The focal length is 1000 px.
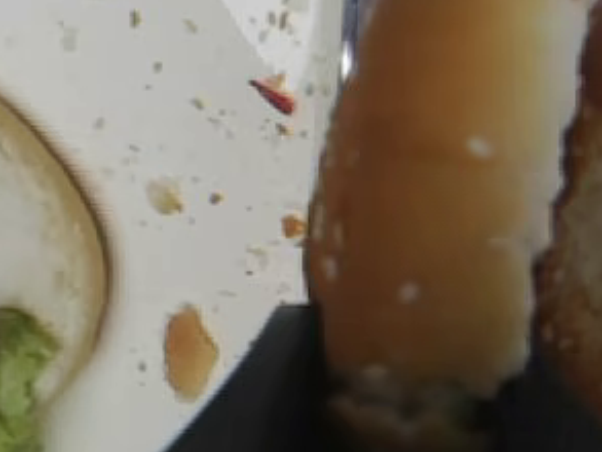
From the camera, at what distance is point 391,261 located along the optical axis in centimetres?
10.0

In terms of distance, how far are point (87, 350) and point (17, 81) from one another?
6.3 centimetres

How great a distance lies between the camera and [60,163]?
0.756ft

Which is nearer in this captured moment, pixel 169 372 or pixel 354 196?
pixel 354 196

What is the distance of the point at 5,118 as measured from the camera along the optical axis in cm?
22.3

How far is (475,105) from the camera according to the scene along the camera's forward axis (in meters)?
0.098

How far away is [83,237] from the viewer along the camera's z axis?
225 millimetres

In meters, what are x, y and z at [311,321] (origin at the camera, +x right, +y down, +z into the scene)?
(0.001, 0.010, 0.113)

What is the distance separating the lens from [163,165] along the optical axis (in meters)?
0.226

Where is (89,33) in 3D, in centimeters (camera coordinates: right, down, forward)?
(-4.5, -4.1, 21.7)

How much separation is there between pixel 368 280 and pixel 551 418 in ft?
0.074

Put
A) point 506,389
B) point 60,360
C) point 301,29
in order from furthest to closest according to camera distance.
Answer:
point 60,360 → point 301,29 → point 506,389

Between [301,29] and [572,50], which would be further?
[301,29]

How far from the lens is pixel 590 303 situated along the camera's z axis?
0.484ft

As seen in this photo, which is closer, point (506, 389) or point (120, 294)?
point (506, 389)

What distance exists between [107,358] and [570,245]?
0.134 meters

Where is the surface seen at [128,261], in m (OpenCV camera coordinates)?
(-0.039, 0.008, 0.238)

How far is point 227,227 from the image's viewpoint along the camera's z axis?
0.229 metres

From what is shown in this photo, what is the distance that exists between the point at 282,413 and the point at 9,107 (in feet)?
0.497

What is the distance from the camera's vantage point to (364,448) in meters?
0.106

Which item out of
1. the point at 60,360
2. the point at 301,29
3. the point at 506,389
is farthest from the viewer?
the point at 60,360

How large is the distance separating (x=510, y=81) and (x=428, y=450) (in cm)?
3.8
